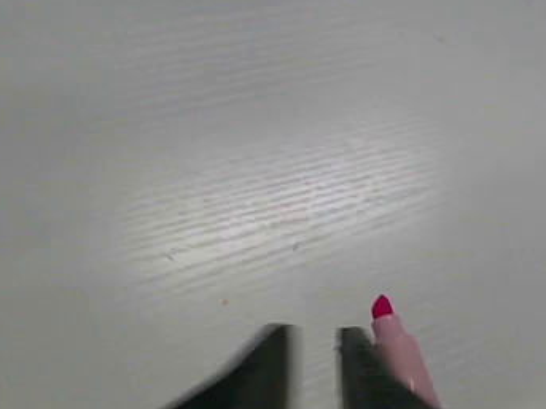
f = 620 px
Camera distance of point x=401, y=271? Maybe 0.260 meters.
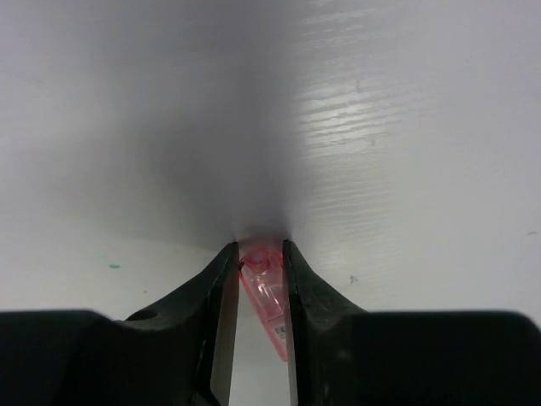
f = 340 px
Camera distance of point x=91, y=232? Maybe 0.148 meters.
